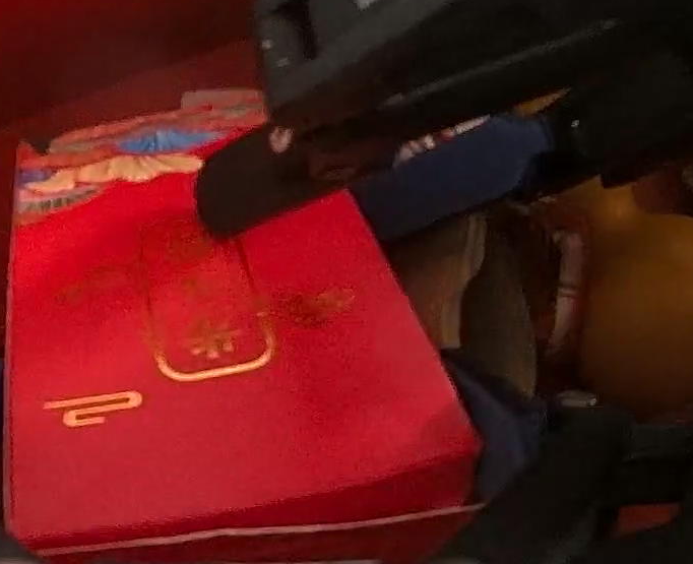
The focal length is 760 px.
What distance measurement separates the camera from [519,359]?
200 mm

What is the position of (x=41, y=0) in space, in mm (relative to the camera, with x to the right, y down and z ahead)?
(-83, -77, 183)

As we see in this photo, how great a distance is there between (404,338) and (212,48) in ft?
0.51

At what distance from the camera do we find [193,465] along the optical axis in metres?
0.11

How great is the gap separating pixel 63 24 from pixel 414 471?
0.535ft

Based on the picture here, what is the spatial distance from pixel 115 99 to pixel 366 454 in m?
0.17

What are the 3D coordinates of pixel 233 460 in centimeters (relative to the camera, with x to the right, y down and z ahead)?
(-1.6, 2.7, 11.1)

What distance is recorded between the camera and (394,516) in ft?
0.37

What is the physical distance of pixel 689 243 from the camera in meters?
0.19

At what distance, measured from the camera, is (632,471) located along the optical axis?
3.57 inches

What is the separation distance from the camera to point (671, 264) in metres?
0.19

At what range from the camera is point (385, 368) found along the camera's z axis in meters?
0.12

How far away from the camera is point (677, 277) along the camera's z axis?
0.18m

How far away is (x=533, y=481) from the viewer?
0.08m

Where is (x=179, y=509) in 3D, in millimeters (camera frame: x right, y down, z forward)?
(-23, 34, 105)

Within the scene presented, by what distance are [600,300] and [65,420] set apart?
140mm

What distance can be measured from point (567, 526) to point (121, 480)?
66mm
